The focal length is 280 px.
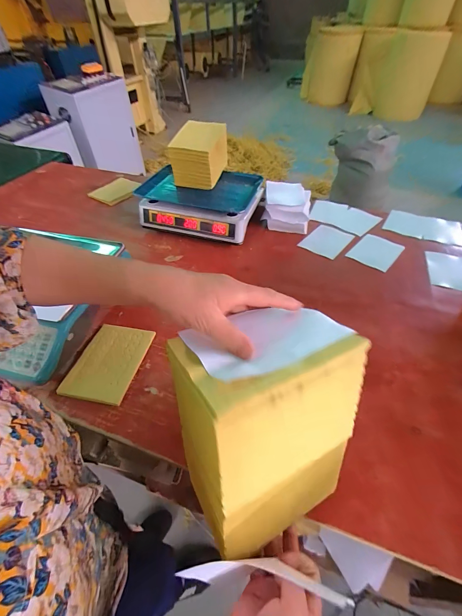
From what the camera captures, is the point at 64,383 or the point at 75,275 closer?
the point at 75,275

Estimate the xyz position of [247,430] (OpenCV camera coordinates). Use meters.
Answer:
(0.013, 0.096, 0.217)

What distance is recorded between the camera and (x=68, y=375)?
497mm

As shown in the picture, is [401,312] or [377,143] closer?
[401,312]

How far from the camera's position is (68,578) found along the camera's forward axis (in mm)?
206

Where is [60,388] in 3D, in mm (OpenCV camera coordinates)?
(-293, 138, 477)

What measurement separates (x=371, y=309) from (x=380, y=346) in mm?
99

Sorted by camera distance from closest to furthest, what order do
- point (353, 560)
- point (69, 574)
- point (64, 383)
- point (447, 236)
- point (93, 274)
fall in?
point (69, 574)
point (93, 274)
point (64, 383)
point (353, 560)
point (447, 236)

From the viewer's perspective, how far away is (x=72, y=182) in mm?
1093

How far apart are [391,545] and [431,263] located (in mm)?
651

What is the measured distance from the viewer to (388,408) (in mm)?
451

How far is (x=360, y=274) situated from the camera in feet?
2.260

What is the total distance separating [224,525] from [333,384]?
0.164 metres

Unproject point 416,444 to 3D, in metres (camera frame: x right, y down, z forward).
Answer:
(0.281, 0.207, 0.420)

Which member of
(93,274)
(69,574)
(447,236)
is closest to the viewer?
(69,574)

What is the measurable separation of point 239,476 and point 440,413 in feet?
1.303

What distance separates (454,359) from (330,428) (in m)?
0.401

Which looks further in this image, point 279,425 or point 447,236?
point 447,236

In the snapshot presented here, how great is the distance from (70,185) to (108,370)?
36.02 inches

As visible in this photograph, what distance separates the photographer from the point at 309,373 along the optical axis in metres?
0.230

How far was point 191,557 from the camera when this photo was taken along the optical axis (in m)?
0.996

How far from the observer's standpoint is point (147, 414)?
457 mm

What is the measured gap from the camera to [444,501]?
0.373 metres
